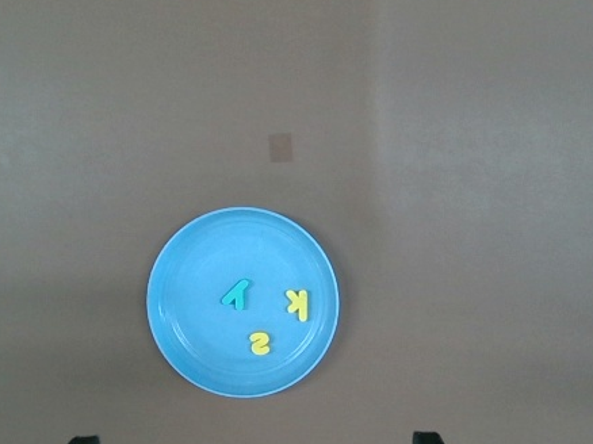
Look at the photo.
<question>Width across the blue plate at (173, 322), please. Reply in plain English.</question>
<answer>The blue plate at (173, 322) measures 20.1 cm across.</answer>
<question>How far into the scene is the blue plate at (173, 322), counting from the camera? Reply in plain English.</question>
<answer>The blue plate at (173, 322) lies at roughly 55.7 cm from the camera.</answer>
